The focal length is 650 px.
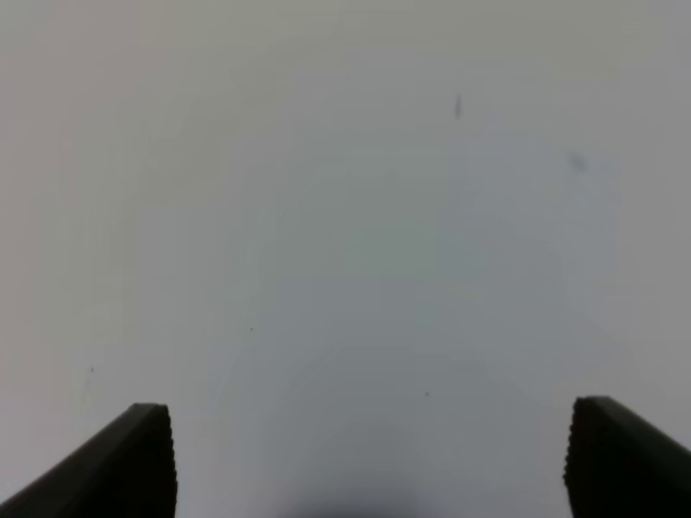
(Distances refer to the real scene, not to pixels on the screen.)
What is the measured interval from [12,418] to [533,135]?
316mm

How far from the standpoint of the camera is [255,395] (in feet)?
1.13

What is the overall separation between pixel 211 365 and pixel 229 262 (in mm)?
56

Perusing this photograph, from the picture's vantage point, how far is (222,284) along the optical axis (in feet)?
1.17

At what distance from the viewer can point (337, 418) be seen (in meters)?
0.34

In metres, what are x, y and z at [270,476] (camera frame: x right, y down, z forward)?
(-0.041, 0.109, 0.336)

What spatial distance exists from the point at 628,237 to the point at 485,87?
116 mm

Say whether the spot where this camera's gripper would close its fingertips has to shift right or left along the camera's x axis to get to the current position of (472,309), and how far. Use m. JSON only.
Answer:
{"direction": "right", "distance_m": 0.062}

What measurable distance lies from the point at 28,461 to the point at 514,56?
0.34 m

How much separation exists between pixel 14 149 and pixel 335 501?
258mm

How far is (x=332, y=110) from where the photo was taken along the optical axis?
0.37 metres

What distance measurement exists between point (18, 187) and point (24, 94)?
0.177ft

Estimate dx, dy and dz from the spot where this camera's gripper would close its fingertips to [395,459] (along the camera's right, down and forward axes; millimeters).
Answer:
(19, 71, 215)

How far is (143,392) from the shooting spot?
1.121 ft

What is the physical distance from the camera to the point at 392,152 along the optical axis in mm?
370

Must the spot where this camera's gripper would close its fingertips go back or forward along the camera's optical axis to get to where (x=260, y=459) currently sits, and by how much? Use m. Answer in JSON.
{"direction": "forward", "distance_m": 0.214}

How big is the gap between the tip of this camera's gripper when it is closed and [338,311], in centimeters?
23.1

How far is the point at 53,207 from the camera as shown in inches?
14.16

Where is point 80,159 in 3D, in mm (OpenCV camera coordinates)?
(-150, -57, 366)

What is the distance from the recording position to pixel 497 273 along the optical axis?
0.36 metres

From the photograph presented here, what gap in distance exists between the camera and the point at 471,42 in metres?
0.38

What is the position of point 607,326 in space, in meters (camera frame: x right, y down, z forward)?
(0.138, 0.034, 0.356)
